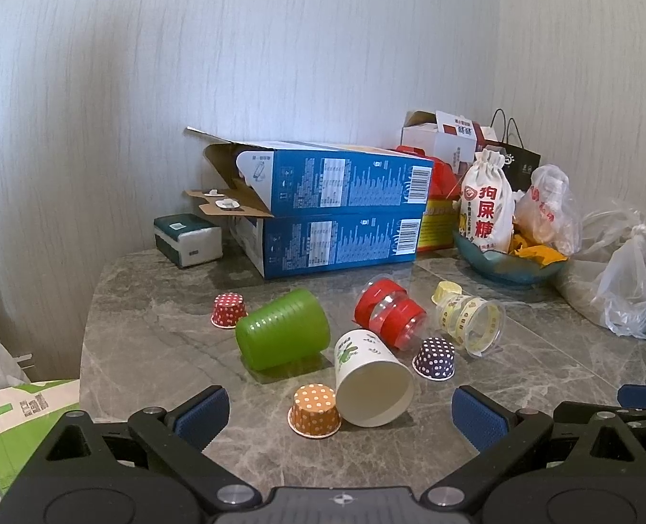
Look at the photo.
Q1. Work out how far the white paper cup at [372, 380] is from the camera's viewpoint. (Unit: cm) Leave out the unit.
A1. 27.6

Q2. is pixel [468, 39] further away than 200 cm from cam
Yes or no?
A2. no

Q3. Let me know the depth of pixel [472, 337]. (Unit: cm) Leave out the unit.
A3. 39.0

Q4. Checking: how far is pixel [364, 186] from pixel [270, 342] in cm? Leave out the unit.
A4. 32.8

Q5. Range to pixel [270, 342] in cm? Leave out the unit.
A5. 33.5

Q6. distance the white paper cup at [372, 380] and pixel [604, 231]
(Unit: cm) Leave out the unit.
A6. 63.3

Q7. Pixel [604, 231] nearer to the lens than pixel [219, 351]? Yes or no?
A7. no

